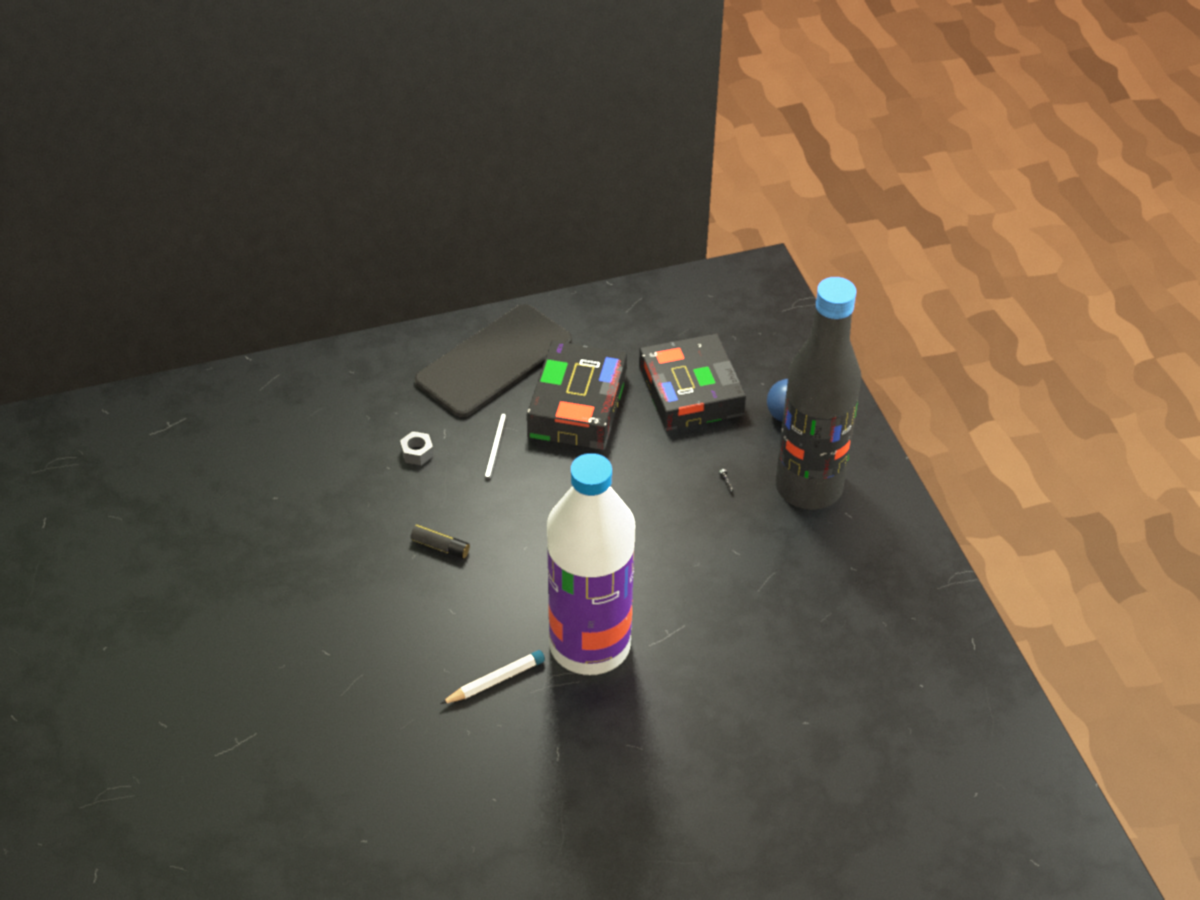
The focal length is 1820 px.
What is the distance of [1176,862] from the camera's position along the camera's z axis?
231.3 centimetres

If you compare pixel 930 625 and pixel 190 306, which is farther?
pixel 190 306

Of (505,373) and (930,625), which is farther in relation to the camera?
(505,373)

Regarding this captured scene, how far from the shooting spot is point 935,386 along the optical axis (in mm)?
2882

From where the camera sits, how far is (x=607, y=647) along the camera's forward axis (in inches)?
56.75

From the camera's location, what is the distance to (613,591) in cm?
139.2

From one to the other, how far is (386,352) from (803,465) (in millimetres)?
422

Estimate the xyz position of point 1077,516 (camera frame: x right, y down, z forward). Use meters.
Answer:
(0.710, 0.099, 2.702)

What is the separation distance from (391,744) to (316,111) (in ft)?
2.30

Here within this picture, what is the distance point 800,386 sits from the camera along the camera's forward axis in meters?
1.49

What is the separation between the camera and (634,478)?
160.7 cm

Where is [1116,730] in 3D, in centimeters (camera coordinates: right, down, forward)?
(69.5, 37.8, 244.7)

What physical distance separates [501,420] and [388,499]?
0.433ft

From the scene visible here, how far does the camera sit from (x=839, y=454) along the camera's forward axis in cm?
154.0

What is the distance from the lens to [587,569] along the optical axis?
136.4 centimetres

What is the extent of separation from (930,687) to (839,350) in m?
0.28

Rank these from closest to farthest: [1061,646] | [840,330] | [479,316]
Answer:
[840,330] < [479,316] < [1061,646]
